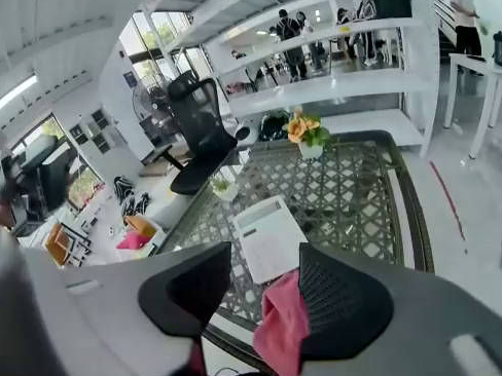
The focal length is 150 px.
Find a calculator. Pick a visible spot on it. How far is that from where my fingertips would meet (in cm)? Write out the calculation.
Where the fingertips would meet: pixel (254, 242), depth ≈ 10.7 cm
Calculator: pixel (269, 236), depth ≈ 29.0 cm
Forward = object depth − fingertip depth = 29.0 − 10.7 = 18.3 cm
Right of the fingertips ≈ 1.8 cm
Down from the fingertips ≈ 7.9 cm
Straight-line distance = √(forward² + right² + down²) = √(18.3² + 1.8² + 7.9²) = 20.0 cm
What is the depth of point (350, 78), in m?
1.118
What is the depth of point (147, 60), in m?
3.648
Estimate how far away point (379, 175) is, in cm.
33.2
